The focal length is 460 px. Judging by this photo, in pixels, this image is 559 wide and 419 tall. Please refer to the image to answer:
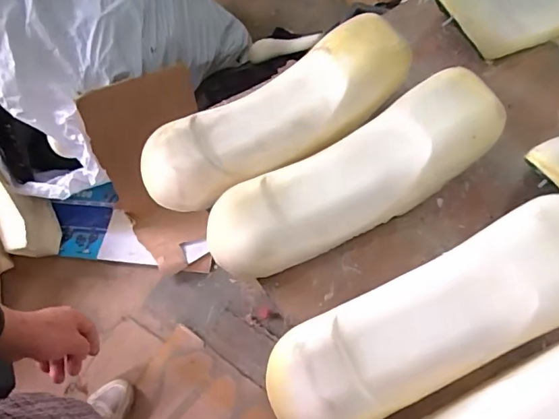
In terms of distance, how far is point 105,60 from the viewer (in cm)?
116.8

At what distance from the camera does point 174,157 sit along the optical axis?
764 millimetres

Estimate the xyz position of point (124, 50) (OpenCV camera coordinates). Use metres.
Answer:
(-0.428, -0.438, 1.267)

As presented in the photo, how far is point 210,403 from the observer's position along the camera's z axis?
1.117m

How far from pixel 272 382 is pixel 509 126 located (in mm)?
648

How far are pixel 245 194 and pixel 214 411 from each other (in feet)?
2.116

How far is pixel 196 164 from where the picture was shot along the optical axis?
77.7cm

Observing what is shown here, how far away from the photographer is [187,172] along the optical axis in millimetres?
777

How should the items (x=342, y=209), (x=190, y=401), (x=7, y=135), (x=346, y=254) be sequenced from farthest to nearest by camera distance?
1. (x=7, y=135)
2. (x=190, y=401)
3. (x=346, y=254)
4. (x=342, y=209)

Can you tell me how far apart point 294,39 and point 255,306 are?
86.2 centimetres

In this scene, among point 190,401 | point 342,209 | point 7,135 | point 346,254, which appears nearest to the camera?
point 342,209

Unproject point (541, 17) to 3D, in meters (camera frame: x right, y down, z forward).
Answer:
(0.536, -0.393, 0.939)

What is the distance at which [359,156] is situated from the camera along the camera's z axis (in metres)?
0.752

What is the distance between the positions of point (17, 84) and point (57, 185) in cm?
27.5

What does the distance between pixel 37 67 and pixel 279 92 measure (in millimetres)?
709

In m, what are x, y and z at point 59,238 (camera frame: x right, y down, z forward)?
(-0.645, 0.084, 1.344)

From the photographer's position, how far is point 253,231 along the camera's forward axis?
27.30 inches

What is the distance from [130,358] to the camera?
3.842ft

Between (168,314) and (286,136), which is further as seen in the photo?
(168,314)

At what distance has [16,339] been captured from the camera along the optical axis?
0.458 m

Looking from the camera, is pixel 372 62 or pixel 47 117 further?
pixel 47 117

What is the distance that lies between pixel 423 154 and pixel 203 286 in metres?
0.752

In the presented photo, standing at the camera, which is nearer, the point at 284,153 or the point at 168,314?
the point at 284,153
